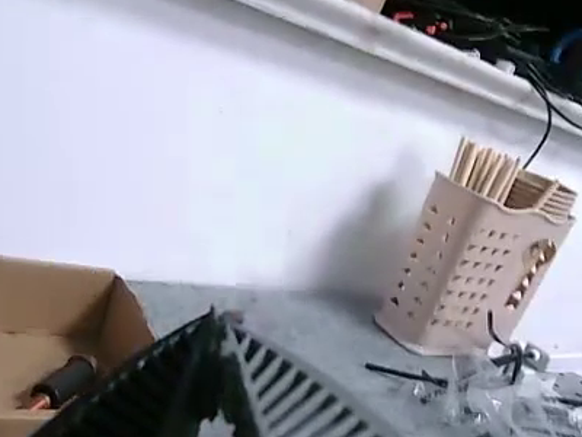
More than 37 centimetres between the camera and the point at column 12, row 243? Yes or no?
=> Yes
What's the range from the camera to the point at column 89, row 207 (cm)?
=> Roughly 49.2 centimetres from the viewpoint.
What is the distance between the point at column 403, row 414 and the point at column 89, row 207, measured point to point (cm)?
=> Straight line: 28.3 centimetres.
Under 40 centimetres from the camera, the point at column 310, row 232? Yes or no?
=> No
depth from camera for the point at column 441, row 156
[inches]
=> About 27.2 inches.
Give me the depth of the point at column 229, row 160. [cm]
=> Approximately 54.7 centimetres.
